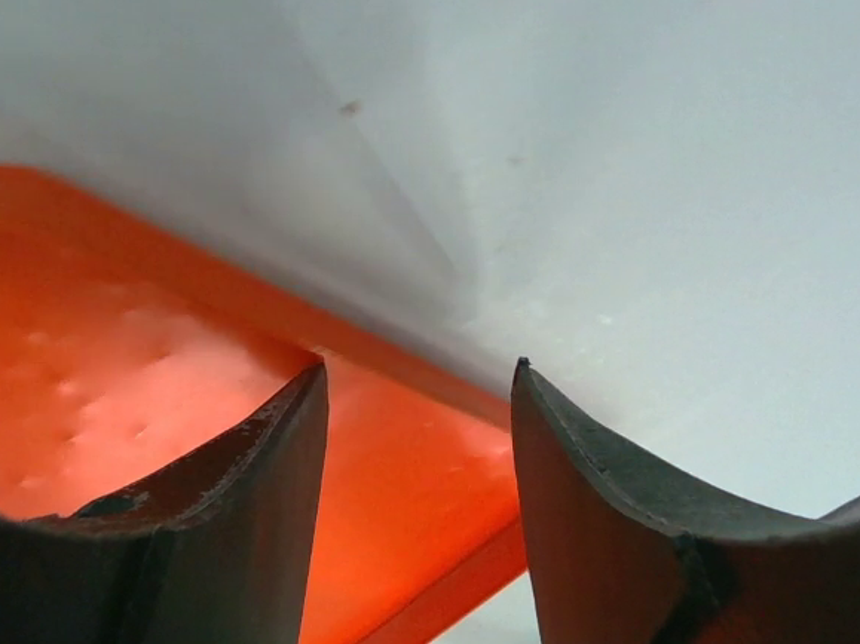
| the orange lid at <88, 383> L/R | left |
